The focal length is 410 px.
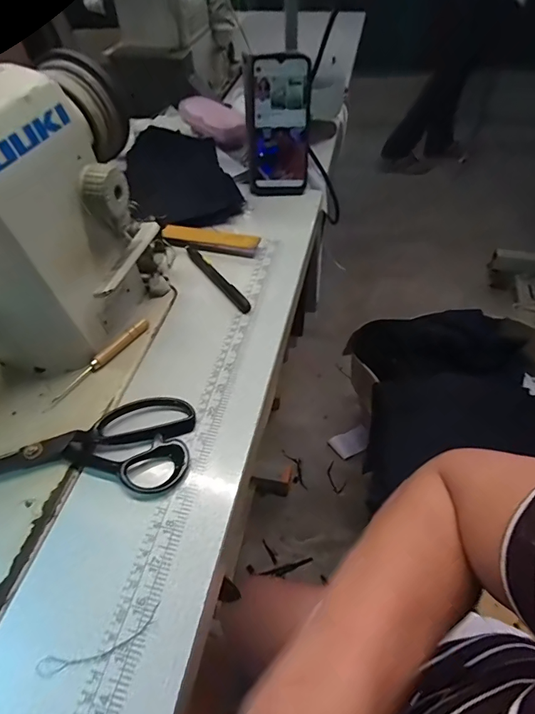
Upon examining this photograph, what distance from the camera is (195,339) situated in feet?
1.440

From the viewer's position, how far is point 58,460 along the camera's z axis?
32.4 cm

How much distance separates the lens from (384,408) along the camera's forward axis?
783 millimetres

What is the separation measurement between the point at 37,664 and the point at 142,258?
0.364 meters

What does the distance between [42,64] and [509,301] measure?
5.695 ft

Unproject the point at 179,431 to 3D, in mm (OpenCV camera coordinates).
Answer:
(-73, 62, 341)

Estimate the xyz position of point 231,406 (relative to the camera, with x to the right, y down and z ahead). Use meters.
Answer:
(-0.032, 0.044, 0.361)

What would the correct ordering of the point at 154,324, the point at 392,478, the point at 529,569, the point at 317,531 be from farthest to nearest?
the point at 317,531 → the point at 392,478 → the point at 154,324 → the point at 529,569

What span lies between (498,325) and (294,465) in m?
0.620

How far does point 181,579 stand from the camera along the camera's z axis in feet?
0.889

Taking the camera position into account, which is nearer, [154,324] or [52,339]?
[52,339]

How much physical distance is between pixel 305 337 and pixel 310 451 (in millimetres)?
428

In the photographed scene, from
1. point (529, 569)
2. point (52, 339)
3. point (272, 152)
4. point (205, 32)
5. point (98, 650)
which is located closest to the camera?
point (529, 569)

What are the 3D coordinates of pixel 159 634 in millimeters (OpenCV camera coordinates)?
(-67, 172, 250)

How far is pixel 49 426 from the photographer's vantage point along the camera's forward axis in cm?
34.7

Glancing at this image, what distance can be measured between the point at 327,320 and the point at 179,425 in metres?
1.449

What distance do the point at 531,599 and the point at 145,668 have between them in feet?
0.700

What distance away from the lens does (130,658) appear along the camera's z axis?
243 mm

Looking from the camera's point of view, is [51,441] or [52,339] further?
[52,339]

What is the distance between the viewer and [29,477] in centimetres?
31.7

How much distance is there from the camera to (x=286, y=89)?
1.758 feet

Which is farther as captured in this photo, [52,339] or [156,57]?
[156,57]

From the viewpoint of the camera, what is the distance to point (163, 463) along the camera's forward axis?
321 millimetres
